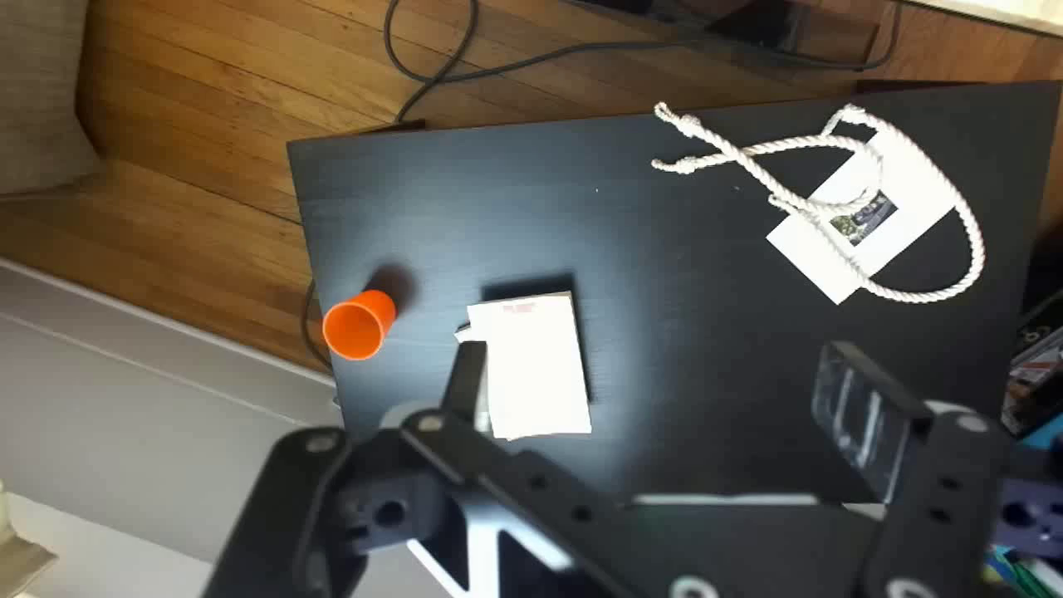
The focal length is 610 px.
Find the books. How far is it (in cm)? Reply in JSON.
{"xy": [536, 370], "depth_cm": 82.8}
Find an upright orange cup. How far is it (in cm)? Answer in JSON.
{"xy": [357, 326], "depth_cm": 81.9}
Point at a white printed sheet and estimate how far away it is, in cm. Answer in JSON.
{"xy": [909, 178], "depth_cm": 70.6}
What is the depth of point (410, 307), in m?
0.83
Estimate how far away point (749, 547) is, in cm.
8.7
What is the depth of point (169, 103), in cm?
132.3
